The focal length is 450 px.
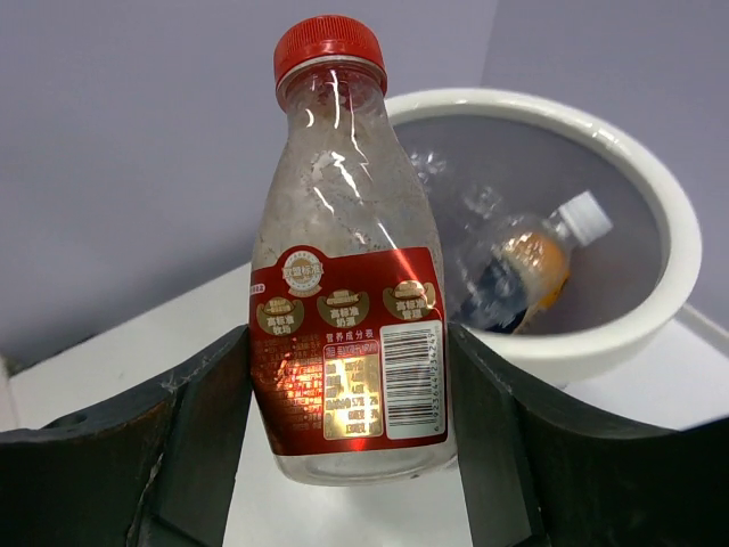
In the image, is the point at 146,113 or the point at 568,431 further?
the point at 146,113

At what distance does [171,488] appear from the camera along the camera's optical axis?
3.22 inches

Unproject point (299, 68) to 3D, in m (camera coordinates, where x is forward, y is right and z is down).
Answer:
(0.156, -0.024, -0.072)

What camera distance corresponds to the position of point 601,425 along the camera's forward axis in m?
0.066

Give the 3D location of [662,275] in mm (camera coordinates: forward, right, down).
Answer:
(255, 169, -1)

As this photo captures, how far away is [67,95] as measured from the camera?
394mm

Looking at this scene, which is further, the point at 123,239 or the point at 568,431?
the point at 123,239

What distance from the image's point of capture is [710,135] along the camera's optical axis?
0.480m

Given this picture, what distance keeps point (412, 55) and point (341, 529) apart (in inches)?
22.30

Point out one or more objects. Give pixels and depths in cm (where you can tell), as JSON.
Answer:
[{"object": "red-labelled bottle", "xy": [342, 228], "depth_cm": 13.9}, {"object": "white cap", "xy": [586, 218], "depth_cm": 31.4}, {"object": "clear bottle", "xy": [483, 205]}]

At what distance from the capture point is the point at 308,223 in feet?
0.462

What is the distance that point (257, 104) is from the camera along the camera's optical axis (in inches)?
20.10

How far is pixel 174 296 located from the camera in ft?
1.990

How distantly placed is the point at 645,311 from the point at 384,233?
0.174 m

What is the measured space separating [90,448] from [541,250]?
1.156 ft

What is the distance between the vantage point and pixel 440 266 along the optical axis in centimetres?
14.1

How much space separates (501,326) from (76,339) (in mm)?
514

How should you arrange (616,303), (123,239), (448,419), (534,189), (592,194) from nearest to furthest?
(448,419), (616,303), (592,194), (534,189), (123,239)
